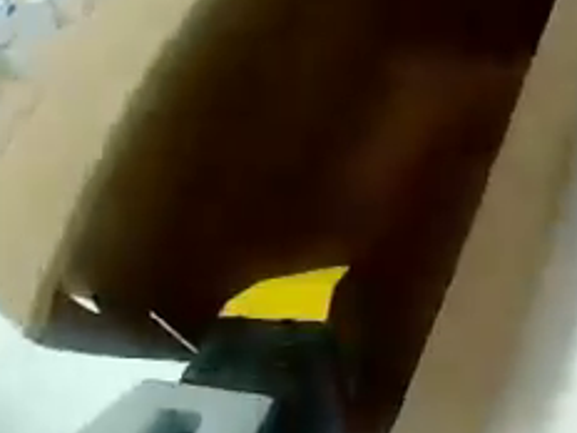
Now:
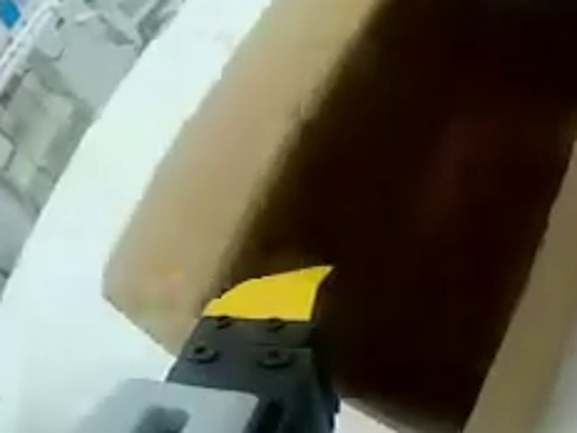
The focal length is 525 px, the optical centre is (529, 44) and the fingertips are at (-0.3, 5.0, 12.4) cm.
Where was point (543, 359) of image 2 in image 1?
[490, 338]
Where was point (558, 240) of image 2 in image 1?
[500, 204]
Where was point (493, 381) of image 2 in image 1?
[423, 373]
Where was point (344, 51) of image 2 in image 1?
out of view
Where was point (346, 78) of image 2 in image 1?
[252, 4]
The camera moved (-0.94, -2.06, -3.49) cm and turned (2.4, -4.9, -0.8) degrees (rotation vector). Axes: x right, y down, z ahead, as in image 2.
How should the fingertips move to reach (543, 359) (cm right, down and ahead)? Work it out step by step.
In image 1: (490, 338)
Lens distortion: too large to triangulate
Depth ≈ 24.6 cm
Right of the camera ≈ 0.7 cm
Down from the camera ≈ 17.0 cm
From the fingertips = (right, down, depth) - fingertips = (0.7, 17.0, 24.6) - (-0.3, 5.0, 12.4) = (1.0, 12.0, 12.2) cm
Would the fingertips close on that exact spot? no
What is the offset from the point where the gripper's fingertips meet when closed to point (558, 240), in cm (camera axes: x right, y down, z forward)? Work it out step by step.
In image 1: (500, 204)
Lens distortion: too large to triangulate
Depth ≈ 25.9 cm
Right of the camera ≈ 1.5 cm
Down from the camera ≈ 10.2 cm
From the fingertips = (right, down, depth) - fingertips = (1.5, 10.2, 25.9) - (-0.3, 5.0, 12.4) = (1.8, 5.2, 13.5) cm
Would the fingertips close on that exact spot? no
